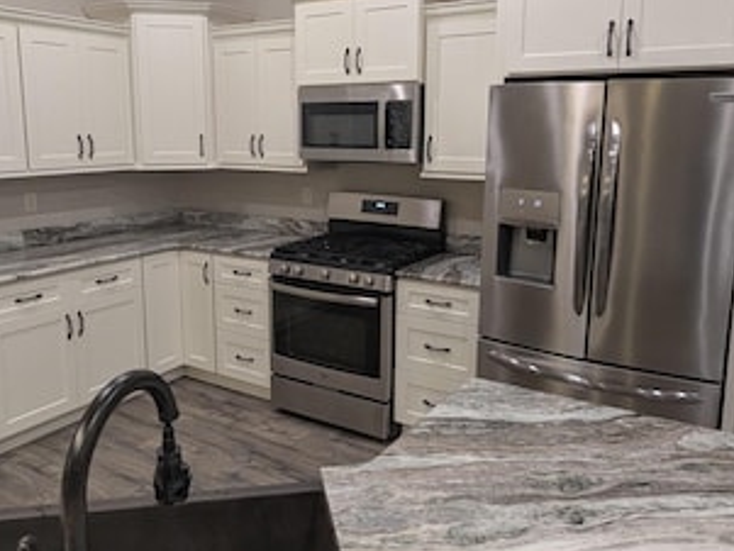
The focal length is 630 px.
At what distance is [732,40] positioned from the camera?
2215mm

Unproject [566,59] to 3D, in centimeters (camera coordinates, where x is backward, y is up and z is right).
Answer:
(-251, 88, 80)

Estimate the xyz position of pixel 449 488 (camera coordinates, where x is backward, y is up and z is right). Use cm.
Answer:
(-123, -39, 15)

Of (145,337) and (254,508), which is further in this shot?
(145,337)

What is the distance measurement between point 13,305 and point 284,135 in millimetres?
1726

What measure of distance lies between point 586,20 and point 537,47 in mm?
210

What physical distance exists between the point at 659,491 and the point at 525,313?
150 centimetres

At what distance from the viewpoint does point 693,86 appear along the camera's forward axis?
224 cm

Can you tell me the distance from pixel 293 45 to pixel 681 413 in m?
2.71

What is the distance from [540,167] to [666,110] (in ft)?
1.63

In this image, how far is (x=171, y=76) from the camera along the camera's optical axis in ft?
12.5

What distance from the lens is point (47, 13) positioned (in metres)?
3.47

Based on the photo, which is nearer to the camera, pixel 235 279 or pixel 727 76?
pixel 727 76

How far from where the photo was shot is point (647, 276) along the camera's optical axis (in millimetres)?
2433

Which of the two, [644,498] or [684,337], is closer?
[644,498]

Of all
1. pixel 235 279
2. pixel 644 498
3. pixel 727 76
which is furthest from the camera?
pixel 235 279

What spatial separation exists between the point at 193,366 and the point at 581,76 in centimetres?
285

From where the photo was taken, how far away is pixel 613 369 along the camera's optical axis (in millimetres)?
2563

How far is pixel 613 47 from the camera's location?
241 centimetres

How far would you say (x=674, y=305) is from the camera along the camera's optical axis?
242 centimetres

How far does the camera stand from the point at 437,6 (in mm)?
3099

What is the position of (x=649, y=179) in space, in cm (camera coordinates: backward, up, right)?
(-236, 37, 105)

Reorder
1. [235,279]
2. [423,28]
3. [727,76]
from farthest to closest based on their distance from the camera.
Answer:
[235,279] > [423,28] > [727,76]
